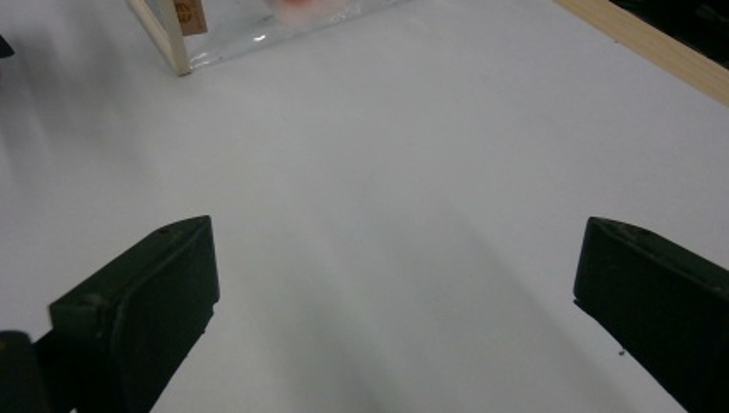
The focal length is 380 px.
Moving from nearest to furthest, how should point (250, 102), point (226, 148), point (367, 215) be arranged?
point (367, 215)
point (226, 148)
point (250, 102)

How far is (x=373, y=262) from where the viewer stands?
0.210 m

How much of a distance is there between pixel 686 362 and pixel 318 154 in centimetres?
21.2

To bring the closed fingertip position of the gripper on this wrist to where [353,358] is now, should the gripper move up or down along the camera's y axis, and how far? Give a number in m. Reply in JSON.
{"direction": "down", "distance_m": 0.068}

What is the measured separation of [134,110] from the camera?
25.9 centimetres

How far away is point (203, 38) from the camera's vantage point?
305 mm

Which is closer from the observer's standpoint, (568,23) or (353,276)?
(353,276)

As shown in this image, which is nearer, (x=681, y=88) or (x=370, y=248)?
(x=370, y=248)

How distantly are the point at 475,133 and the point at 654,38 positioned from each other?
27.1cm

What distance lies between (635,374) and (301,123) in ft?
0.794

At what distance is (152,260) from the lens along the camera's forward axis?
65 millimetres

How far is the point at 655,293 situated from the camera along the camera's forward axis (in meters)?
0.068

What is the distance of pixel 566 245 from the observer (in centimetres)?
22.3

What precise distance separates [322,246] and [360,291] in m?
0.034

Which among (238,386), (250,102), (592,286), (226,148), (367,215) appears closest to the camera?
(592,286)

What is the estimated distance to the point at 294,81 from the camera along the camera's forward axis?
285mm

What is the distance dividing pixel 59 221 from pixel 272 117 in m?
0.140

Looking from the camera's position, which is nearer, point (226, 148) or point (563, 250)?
point (563, 250)

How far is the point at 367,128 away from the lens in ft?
0.864

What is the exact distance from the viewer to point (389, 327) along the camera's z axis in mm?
192

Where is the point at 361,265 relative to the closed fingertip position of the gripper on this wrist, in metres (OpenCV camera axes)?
(-0.010, 0.027, 0.096)

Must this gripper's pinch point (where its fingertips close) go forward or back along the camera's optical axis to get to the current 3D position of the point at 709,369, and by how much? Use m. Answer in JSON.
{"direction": "back", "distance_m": 0.051}

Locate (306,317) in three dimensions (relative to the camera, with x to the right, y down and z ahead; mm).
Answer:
(-29, 57, 192)

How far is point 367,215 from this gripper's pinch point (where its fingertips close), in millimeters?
114

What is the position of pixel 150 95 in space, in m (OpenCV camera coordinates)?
(-0.154, -0.080, 0.267)

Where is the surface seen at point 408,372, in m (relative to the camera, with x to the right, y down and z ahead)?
(0.022, 0.081, 0.181)

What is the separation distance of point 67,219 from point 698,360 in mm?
272
